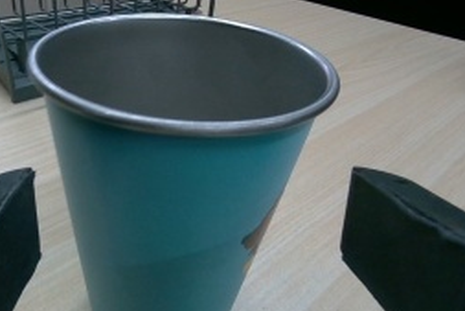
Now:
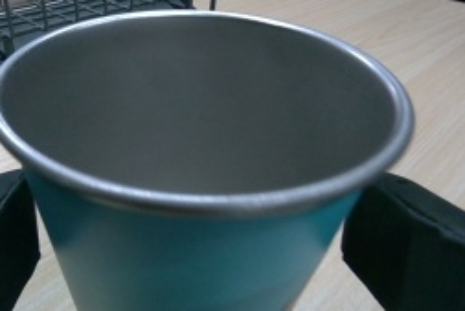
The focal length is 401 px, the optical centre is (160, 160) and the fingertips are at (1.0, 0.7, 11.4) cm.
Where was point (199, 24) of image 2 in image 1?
[192, 24]
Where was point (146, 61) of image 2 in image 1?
[148, 52]
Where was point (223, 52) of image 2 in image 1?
[210, 48]
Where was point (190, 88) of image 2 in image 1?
[182, 77]
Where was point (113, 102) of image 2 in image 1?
[119, 84]
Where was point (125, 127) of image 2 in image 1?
[128, 107]
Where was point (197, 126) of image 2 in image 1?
[187, 110]
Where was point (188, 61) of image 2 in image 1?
[182, 54]
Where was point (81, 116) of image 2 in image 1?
[93, 94]
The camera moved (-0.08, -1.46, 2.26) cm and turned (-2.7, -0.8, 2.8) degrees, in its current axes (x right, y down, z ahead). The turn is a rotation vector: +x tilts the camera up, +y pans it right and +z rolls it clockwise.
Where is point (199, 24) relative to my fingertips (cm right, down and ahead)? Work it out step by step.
In image 1: (192, 24)
Lens distortion: small
Corrected for the turn = (192, 24) rotated by (2.7, 0.8, -2.8) degrees = (191, 1)
Parallax in y = 1 - 24 = -23 px
Pixels from centre = 1 - 160 = -159 px
Depth = (focal length * move down - pixels from centre * move ahead) / parallax = (401 * (-1.46) - (-159) * 2.26) / (-23) = (-585.46 - (-359.34)) / (-23) = -226.12 / (-23) = 9.8 cm
Right of the camera = (x - centre x) * depth / focal length = (199 - 160) * 9.8 / 401 = 1.0 cm
Down from the camera = (y - centre y) * depth / focal length = (24 - 160) * 9.8 / 401 = -3.3 cm
Offset = (right, down, depth) - fingertips = (1.0, -3.3, 9.8) - (1.0, 0.7, 11.4) = (0.0, -4.0, -1.6) cm
Is that point where the fingertips would close? no
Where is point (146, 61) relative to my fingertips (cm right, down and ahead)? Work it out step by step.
In image 1: (148, 52)
Lens distortion: small
Corrected for the turn = (148, 52) rotated by (2.7, 0.8, -2.8) degrees = (148, 32)
Parallax in y = 32 - 61 = -29 px
Pixels from centre = 32 - 160 = -128 px
Depth = (focal length * move down - pixels from centre * move ahead) / parallax = (401 * (-1.46) - (-128) * 2.26) / (-29) = (-585.46 - (-289.28)) / (-29) = -296.18 / (-29) = 10.2 cm
Right of the camera = (x - centre x) * depth / focal length = (146 - 160) * 10.2 / 401 = -0.4 cm
Down from the camera = (y - centre y) * depth / focal length = (61 - 160) * 10.2 / 401 = -2.5 cm
Offset = (right, down, depth) - fingertips = (-0.4, -2.5, 10.2) - (1.0, 0.7, 11.4) = (-1.4, -3.2, -1.2) cm
Is that point where the fingertips would close? no
